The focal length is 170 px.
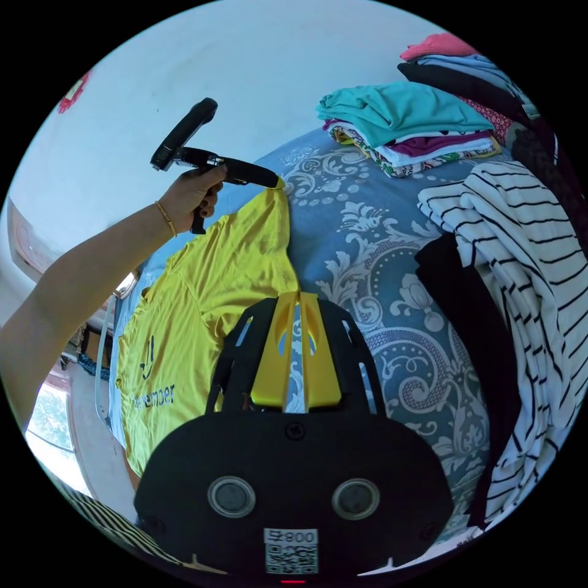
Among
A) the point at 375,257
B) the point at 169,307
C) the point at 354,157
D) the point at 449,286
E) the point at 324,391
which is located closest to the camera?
the point at 324,391

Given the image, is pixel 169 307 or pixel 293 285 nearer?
pixel 293 285

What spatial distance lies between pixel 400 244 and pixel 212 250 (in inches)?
15.88

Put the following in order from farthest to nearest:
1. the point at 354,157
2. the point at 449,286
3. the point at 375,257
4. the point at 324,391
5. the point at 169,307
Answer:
the point at 169,307 → the point at 354,157 → the point at 375,257 → the point at 449,286 → the point at 324,391

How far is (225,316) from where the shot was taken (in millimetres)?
265

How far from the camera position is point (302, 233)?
0.896 ft

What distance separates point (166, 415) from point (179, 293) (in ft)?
1.024

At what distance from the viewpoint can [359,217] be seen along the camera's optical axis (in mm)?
233

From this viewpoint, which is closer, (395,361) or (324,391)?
(324,391)

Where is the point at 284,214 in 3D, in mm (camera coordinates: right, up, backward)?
(-25, 164, -313)

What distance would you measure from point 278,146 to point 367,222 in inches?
24.20

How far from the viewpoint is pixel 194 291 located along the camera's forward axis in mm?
362

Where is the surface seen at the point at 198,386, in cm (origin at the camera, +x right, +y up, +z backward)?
(-17.6, -15.8, -24.9)

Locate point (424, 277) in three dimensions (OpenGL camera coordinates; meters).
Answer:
(0.134, 0.021, -0.149)

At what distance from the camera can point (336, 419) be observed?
4.7 cm

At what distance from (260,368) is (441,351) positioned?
6.72 inches

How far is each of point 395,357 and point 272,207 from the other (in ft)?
1.166

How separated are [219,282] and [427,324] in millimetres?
351

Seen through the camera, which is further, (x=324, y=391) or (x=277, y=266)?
(x=277, y=266)

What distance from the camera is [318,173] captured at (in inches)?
13.18

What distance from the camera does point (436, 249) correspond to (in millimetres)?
140

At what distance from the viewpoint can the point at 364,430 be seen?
4.3 cm

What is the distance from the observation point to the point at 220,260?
0.359 m
